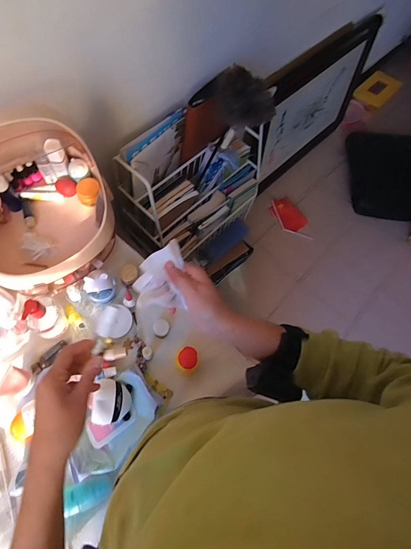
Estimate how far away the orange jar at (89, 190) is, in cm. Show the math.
Endpoints: (88, 176), (88, 206)
Physical size ≈ 6.5 cm
Size in pixels = 206 − 176 = 30 px
Focal length ≈ 310 px
Distance from the camera = focal length × physical size / size in pixels = 310 × 6.5 / 30 = 67.2 cm
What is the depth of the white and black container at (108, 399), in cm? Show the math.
Endpoints: (110, 378), (110, 425)
Physical size ≈ 9.1 cm
Size in pixels = 425 − 378 = 47 px
Distance from the camera = focal length × physical size / size in pixels = 310 × 9.1 / 47 = 60.0 cm
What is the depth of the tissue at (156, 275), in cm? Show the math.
Endpoints: (173, 239), (173, 308)
Physical size ≈ 9.7 cm
Size in pixels = 308 − 239 = 69 px
Distance from the camera = focal length × physical size / size in pixels = 310 × 9.7 / 69 = 43.6 cm
